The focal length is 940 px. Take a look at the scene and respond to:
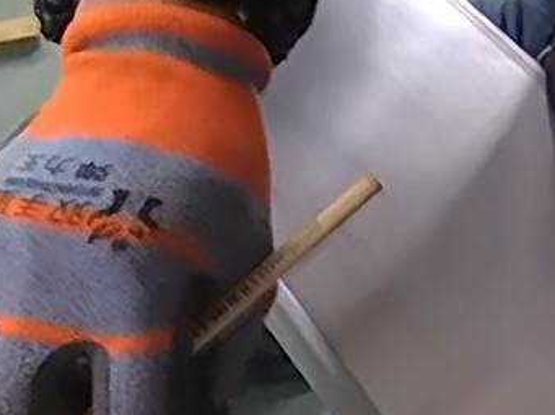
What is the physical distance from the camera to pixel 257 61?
1.027 ft

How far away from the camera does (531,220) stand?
1.185 feet

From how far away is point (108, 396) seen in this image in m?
0.248

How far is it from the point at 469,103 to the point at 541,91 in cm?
13.0

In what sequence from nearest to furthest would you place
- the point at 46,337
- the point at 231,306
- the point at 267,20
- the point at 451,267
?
the point at 46,337, the point at 231,306, the point at 267,20, the point at 451,267

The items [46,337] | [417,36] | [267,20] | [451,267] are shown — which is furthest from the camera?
[417,36]

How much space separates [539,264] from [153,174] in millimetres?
159

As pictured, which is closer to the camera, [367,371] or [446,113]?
[367,371]

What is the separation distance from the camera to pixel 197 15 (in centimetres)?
29.6

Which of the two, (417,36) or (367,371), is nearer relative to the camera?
(367,371)

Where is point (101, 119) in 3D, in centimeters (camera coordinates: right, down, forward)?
(-5.3, -2.7, 28.4)

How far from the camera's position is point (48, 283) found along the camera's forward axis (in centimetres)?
25.1

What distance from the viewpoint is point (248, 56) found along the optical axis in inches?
12.18

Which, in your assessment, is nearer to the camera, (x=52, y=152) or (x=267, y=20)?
(x=52, y=152)

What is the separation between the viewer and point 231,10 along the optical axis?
30.5 centimetres

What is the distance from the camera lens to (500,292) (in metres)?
0.344

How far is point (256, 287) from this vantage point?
0.945ft

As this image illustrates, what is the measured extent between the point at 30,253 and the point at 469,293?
0.554 feet

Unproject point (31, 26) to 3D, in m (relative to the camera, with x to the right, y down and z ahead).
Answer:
(-0.324, -0.238, 1.235)

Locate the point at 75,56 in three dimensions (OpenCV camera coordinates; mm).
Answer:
(-66, -49, 306)

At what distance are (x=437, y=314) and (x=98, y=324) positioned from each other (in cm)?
14.3

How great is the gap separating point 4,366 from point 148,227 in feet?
0.177
